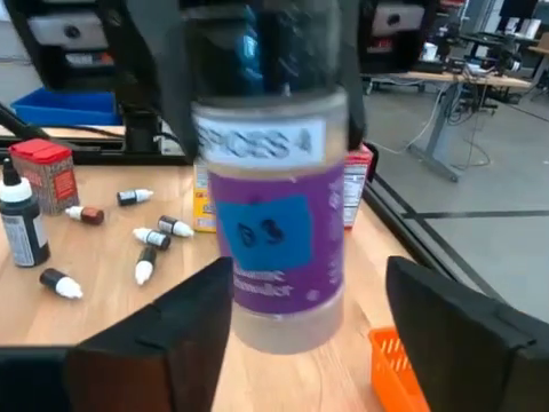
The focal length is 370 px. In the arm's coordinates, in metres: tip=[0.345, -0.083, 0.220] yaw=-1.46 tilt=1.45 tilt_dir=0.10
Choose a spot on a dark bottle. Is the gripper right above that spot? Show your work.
Dark bottle: pixel (21, 215)
Where the gripper would land: (304, 289)
Offset right in the picture ~ -0.247 m
Offset up in the picture ~ 0.231 m
Picture right, in the arm's axes = (cos(yaw), sin(yaw)) = (cos(-1.46), sin(-1.46)) = (0.111, -0.994)
Picture up, in the arm's axes = (-sin(yaw), cos(yaw)) = (0.994, 0.111)
Move = offset right * picture right + offset up * picture up = -0.247 * (0.111, -0.994) + 0.231 * (0.994, 0.111) = (0.202, 0.271) m
New position = tip + move = (0.345, -0.083) + (0.202, 0.271) = (0.547, 0.188) m
Distance to move = sqrt(0.202**2 + 0.271**2) = 0.338 m
Lined up (within 0.02 m)? 0.338 >= 0.02, so no
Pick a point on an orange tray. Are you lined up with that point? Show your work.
Orange tray: pixel (397, 388)
Where the gripper would land: (304, 289)
Offset right in the picture ~ 0.103 m
Offset up in the picture ~ 0.093 m, ignoring height (the point only appears below the landing spot because of the viewpoint)
Picture right, in the arm's axes = (cos(yaw), sin(yaw)) = (cos(-1.46), sin(-1.46)) = (0.111, -0.994)
Picture up, in the arm's axes = (-sin(yaw), cos(yaw)) = (0.994, 0.111)
Move = offset right * picture right + offset up * picture up = 0.103 * (0.111, -0.994) + 0.093 * (0.994, 0.111) = (0.104, -0.092) m
New position = tip + move = (0.345, -0.083) + (0.104, -0.092) = (0.449, -0.175) m
Distance to move = sqrt(0.104**2 + (-0.092)**2) = 0.139 m
Lined up (within 0.02 m)? 0.139 >= 0.02, so no
